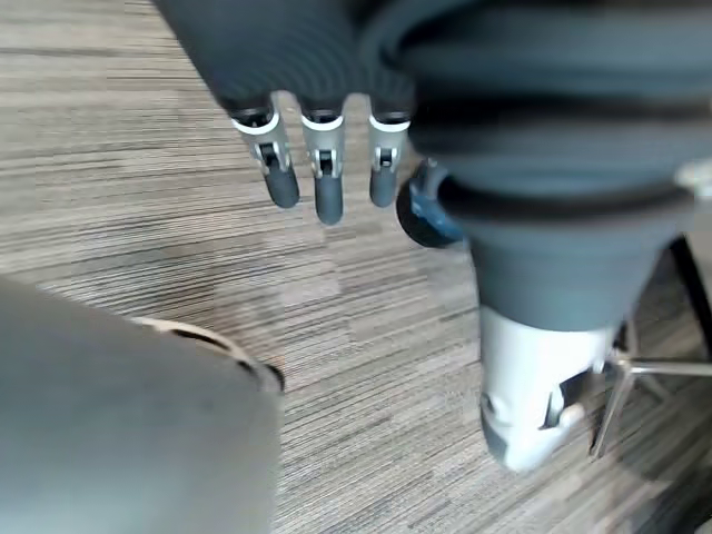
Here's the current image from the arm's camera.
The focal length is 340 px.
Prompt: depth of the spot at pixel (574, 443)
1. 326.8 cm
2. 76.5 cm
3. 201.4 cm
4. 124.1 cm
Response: 2

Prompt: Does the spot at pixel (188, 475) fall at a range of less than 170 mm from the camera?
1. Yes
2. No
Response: 1

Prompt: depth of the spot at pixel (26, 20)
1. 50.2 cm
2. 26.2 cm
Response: 1

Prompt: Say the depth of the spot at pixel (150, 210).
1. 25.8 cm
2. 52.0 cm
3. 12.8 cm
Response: 2

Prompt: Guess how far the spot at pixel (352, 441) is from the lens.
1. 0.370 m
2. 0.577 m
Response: 2

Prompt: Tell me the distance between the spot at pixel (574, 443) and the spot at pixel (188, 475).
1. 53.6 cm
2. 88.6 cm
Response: 2

